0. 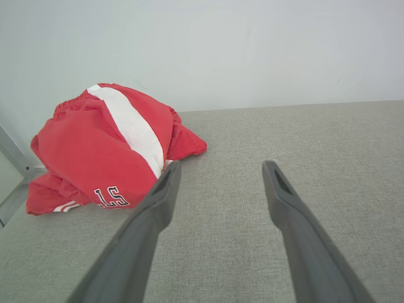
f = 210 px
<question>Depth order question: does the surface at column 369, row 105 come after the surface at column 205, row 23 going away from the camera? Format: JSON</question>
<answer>{"value": false}</answer>
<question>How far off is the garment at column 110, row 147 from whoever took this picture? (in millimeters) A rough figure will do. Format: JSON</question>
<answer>{"value_mm": 235}</answer>
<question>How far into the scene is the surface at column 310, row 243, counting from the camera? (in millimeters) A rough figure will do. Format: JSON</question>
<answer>{"value_mm": 63}</answer>
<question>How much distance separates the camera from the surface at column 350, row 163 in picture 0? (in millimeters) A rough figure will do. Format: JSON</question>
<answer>{"value_mm": 258}</answer>
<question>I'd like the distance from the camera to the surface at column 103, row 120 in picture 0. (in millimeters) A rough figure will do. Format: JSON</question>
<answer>{"value_mm": 262}</answer>
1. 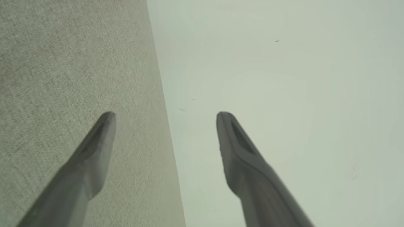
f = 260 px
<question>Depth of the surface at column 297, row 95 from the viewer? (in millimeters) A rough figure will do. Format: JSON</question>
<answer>{"value_mm": 656}</answer>
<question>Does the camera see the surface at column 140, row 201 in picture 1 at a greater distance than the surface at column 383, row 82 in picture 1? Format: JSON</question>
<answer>{"value": false}</answer>
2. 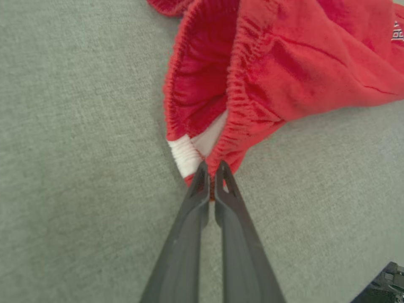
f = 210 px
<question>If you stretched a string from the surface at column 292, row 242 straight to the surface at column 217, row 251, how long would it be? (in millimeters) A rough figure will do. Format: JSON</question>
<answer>{"value_mm": 48}</answer>
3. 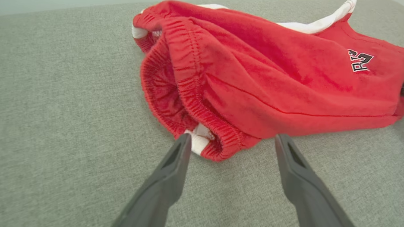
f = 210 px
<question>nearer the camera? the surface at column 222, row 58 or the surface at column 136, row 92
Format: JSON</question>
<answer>{"value": "surface at column 222, row 58"}</answer>
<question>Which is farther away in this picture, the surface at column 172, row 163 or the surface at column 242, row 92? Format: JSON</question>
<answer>{"value": "surface at column 242, row 92"}</answer>
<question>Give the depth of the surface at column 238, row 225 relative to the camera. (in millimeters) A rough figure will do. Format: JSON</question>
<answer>{"value_mm": 131}</answer>
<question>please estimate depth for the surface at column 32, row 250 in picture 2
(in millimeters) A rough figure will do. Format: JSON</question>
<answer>{"value_mm": 84}</answer>
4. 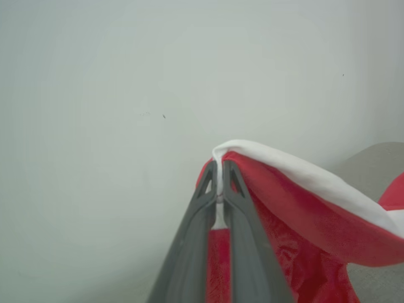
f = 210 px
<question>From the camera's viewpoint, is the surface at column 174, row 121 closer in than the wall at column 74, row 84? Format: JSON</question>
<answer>{"value": false}</answer>
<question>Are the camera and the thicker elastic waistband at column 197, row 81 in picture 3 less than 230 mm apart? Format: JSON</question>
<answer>{"value": true}</answer>
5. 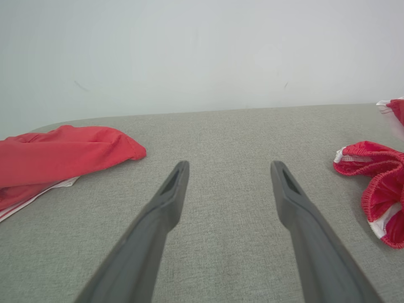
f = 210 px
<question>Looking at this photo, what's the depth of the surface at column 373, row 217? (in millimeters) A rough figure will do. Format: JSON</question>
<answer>{"value_mm": 203}</answer>
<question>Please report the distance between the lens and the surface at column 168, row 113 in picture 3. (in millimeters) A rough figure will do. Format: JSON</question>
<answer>{"value_mm": 157}</answer>
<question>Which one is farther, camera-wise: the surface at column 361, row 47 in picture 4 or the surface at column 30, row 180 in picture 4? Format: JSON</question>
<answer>{"value": "surface at column 361, row 47 in picture 4"}</answer>
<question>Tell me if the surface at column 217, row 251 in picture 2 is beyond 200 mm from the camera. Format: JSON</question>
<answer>{"value": false}</answer>
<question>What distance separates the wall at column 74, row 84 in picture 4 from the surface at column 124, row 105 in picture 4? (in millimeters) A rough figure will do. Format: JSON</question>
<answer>{"value_mm": 89}</answer>
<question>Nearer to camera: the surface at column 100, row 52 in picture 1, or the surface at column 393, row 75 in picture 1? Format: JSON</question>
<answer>{"value": "surface at column 100, row 52 in picture 1"}</answer>
